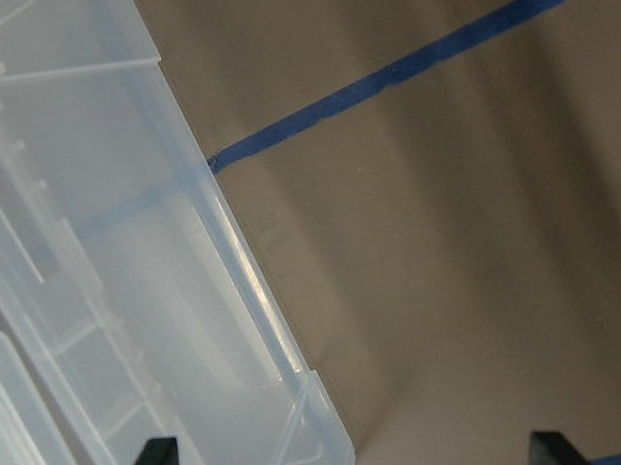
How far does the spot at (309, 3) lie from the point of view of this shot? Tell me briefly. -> Approximately 27.0 cm.
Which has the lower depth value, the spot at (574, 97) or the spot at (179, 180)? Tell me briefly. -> The spot at (574, 97) is the nearer one.
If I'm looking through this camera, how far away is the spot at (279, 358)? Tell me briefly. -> That's 33.1 cm.
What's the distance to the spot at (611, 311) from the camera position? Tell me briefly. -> I'd estimate 28.2 cm.
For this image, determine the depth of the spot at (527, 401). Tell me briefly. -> 30.9 cm from the camera.
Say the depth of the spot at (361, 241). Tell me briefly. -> The camera is 30.3 cm from the spot at (361, 241).
